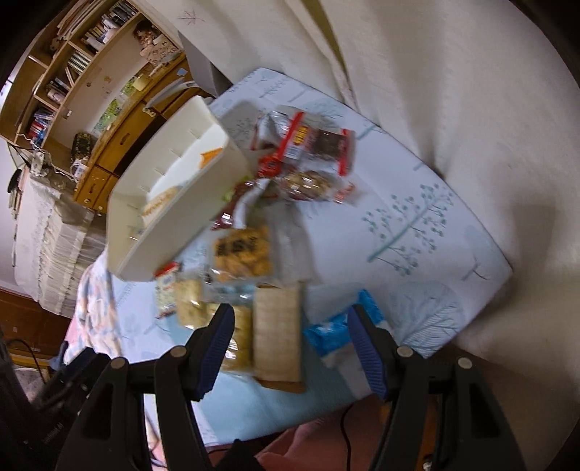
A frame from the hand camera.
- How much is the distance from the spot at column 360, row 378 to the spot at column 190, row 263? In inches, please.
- 11.4in
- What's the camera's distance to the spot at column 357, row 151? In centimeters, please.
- 26.3cm
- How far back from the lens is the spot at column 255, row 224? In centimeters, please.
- 24.9cm
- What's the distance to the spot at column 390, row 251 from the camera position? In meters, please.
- 0.220m
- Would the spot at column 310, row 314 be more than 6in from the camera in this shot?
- yes
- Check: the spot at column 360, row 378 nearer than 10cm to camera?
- no
